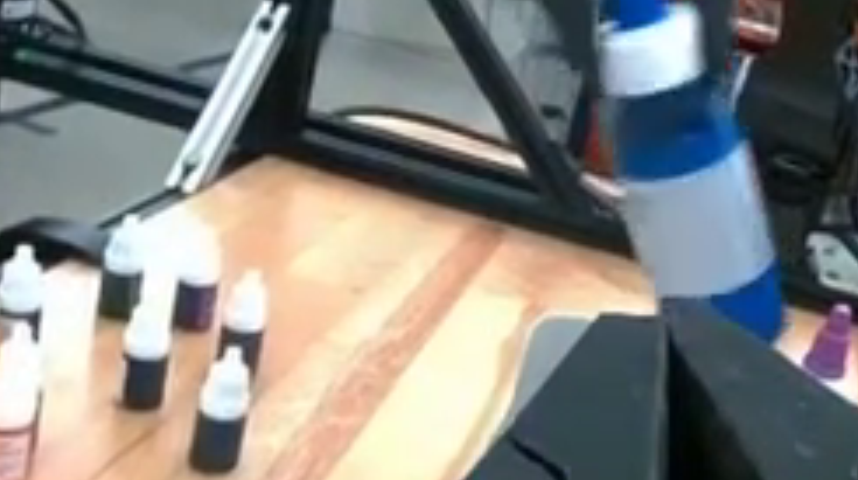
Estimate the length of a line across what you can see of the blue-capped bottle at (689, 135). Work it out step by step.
Real span ≈ 3.2 cm
Edge pixels: (613, 155), (735, 123)
Span in pixels = sqrt((735 - 613)^2 + (155 - 123)^2) = 126 px
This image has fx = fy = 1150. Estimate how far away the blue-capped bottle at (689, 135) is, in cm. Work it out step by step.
Distance = focal length * real span / span in pixels = 1150 * 3.2 / 126 = 29.2 cm
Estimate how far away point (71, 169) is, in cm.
260.2
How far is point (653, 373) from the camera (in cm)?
8.9
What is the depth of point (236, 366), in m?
0.43
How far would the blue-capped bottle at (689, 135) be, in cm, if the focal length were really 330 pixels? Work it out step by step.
Distance = focal length * real span / span in pixels = 330 * 3.2 / 126 = 8.4 cm
